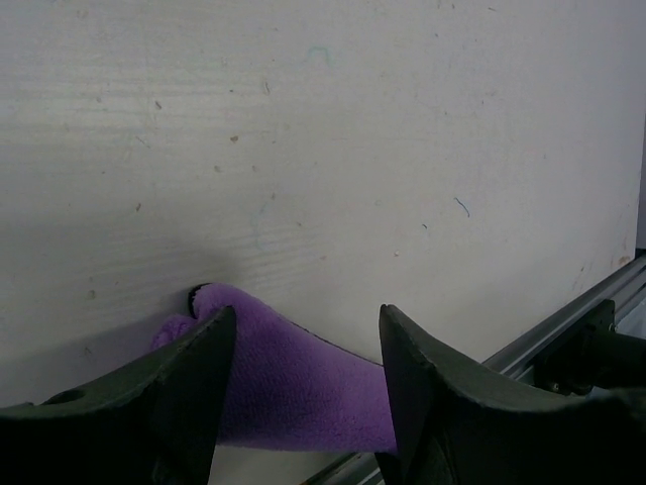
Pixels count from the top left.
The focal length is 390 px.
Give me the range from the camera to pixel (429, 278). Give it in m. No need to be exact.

0.27 m

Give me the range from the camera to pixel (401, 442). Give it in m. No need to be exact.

0.11 m

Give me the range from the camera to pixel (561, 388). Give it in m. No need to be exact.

0.41 m

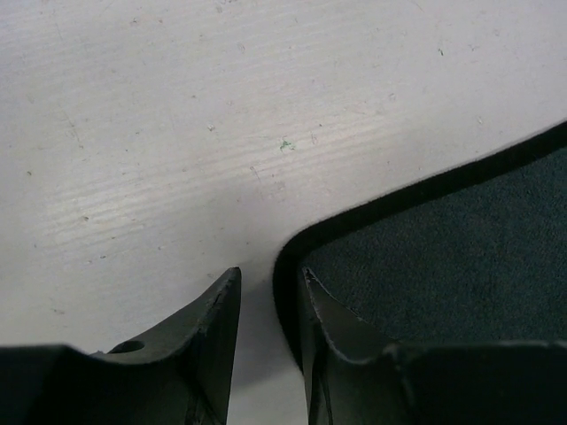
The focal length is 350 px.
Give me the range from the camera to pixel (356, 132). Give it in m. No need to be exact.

0.16 m

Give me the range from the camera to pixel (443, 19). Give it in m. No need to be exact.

0.16 m

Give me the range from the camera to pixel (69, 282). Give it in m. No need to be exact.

0.14 m

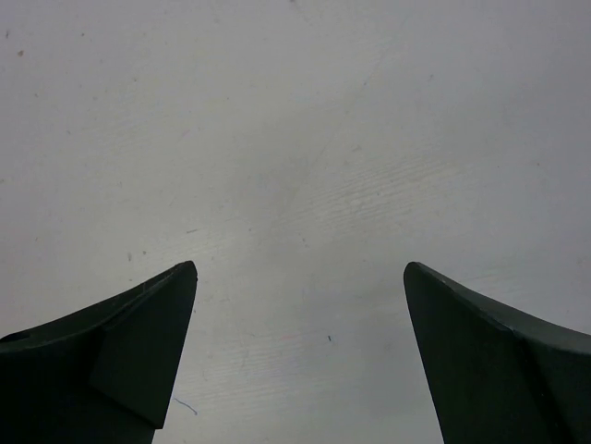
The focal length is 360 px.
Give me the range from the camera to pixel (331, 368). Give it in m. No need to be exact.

0.27 m

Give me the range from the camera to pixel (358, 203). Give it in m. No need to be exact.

0.27 m

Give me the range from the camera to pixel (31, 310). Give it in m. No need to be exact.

0.33 m

